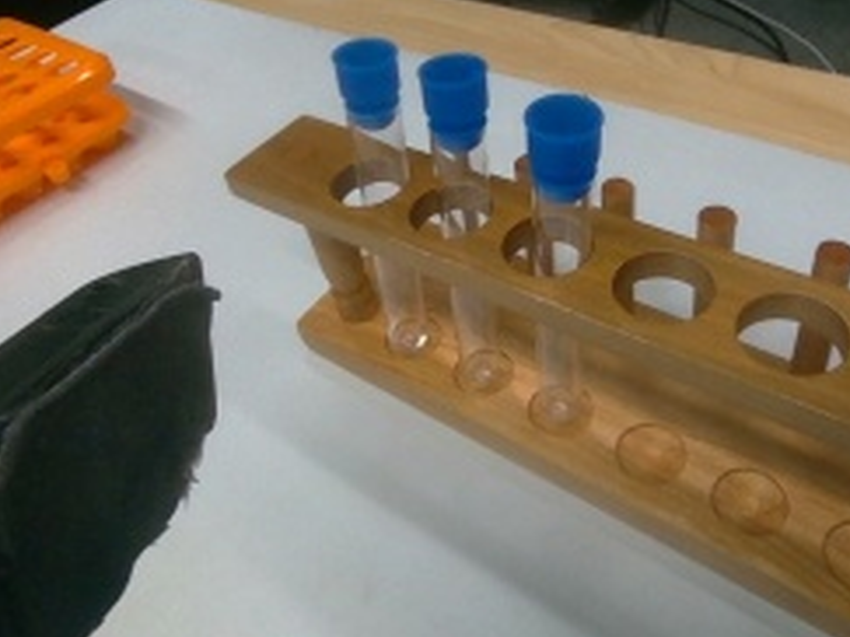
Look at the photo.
### After rotating the frame by 180°, which direction from the blue cap located at (561, 117), left or right, would you look to find the test tube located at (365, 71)?
Right.

### Hauling the test tube over to the blue cap located at (561, 117), which side of the test tube is the leading side, right or left?
Right.

### Which way does the wooden rack located at (753, 449) travel if it's shoved outward, away from the photo's middle, right or left?
Right.

### If the wooden rack located at (753, 449) swapped spots with whatever lies at the centre of the frame, would the centre item head right or left?
Right.

